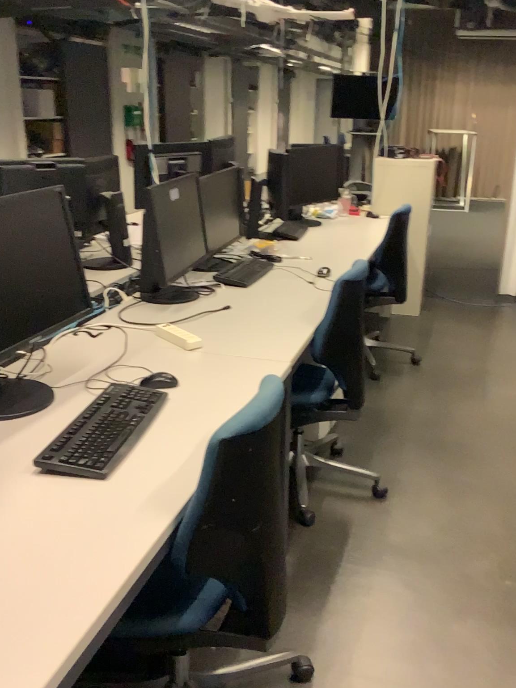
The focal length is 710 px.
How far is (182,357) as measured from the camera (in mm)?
2238

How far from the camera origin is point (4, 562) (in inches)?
48.4

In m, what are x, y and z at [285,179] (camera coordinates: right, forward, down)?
(0.18, 4.45, -1.02)

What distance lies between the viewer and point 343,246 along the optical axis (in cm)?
381

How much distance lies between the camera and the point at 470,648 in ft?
6.63

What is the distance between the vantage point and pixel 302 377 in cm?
260

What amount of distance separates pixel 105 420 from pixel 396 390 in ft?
7.97

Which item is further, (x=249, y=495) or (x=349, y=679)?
(x=349, y=679)

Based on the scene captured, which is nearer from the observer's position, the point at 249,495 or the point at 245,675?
the point at 249,495

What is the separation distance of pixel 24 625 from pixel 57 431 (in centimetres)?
68

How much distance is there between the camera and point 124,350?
2.28 metres

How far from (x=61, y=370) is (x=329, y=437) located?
4.68 feet

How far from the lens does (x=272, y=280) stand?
3.18 metres

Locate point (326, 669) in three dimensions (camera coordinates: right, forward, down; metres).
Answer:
(0.19, 1.95, 0.91)

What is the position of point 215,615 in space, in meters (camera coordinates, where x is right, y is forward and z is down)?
(-0.10, 1.59, 0.61)

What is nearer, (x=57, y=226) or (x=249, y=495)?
(x=249, y=495)

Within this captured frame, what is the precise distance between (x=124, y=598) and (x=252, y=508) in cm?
35

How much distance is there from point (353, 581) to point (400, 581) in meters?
0.16

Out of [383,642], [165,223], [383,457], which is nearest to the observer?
[383,642]

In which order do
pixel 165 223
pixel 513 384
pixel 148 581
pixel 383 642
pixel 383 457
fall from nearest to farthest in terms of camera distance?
pixel 148 581 < pixel 383 642 < pixel 165 223 < pixel 383 457 < pixel 513 384

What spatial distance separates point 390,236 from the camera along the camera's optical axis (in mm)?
4215

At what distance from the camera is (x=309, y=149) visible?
470 cm

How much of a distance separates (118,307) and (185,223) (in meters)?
0.51
